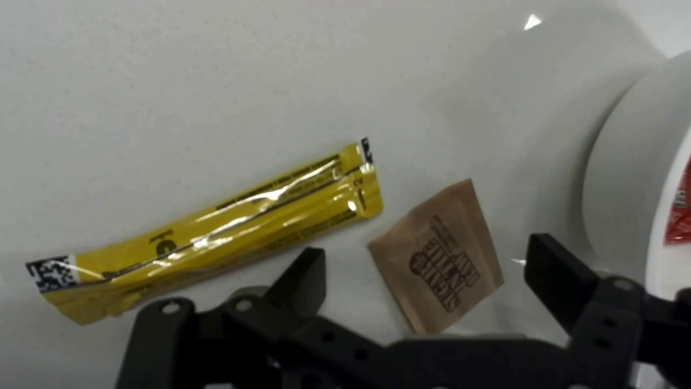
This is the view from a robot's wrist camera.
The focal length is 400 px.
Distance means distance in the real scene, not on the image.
The vector from pixel (54, 222) to pixel (649, 315) has a length of 17.2 cm.
The vector from pixel (242, 122) to pixel (333, 191) has a length of 3.7 cm.
The vector from pixel (509, 293) to pixel (414, 287) has a length of 5.7 cm.
Looking through the camera, pixel (197, 183) is about 12.7 cm away.
The range from the camera to pixel (414, 287) is 16.6 cm.
When pixel (649, 315) and pixel (509, 293) are compared by distance to the camera, the closer is pixel (649, 315).
Measured from the camera, pixel (333, 191) is 13.5 cm away.
